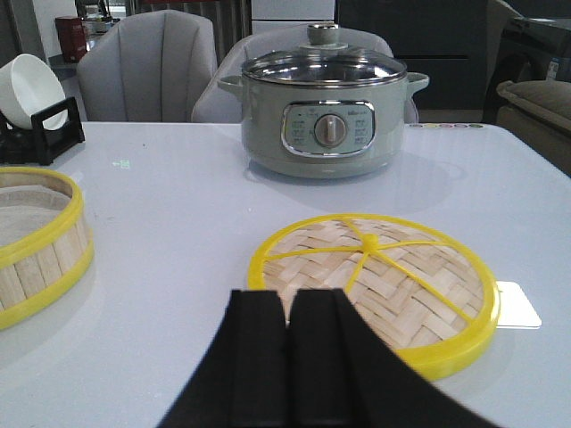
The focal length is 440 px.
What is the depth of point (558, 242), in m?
0.480
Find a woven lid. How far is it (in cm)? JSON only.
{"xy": [425, 293], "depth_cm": 35.2}
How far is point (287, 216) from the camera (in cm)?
53.7
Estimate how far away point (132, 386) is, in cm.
31.2
